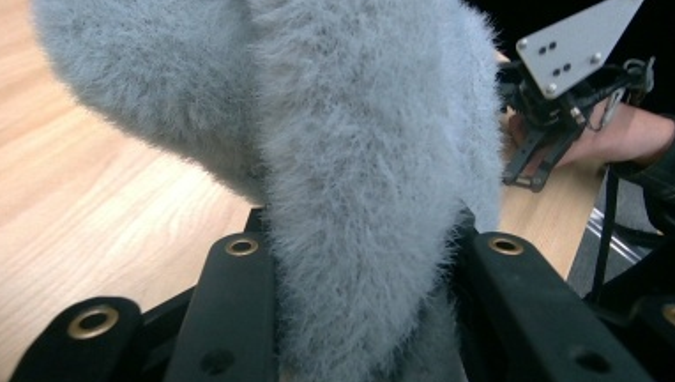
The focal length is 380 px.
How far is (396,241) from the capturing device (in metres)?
0.075

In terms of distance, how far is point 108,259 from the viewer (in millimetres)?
254

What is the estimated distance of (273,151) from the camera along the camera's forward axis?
7.8 cm

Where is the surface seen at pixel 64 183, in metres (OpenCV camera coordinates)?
(-0.198, -0.006, 0.269)

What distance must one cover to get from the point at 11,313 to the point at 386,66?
0.900ft

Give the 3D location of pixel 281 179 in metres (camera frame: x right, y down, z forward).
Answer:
(-0.011, -0.002, 0.077)

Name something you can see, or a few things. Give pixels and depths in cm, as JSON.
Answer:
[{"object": "fleece", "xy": [348, 160], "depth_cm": 7.4}]

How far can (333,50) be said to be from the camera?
0.073 metres

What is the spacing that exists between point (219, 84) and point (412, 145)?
4.6 centimetres

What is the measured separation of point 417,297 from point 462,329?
12mm

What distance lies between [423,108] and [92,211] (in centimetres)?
27.0

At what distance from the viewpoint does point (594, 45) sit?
0.269 meters

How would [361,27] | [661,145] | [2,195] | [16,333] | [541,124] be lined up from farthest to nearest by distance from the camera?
[661,145] > [541,124] > [2,195] > [16,333] > [361,27]

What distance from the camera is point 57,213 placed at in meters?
0.259

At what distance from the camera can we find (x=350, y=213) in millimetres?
74

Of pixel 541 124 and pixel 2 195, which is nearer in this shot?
pixel 2 195

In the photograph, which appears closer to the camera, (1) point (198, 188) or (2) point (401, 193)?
(2) point (401, 193)

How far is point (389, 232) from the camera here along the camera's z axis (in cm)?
7.5
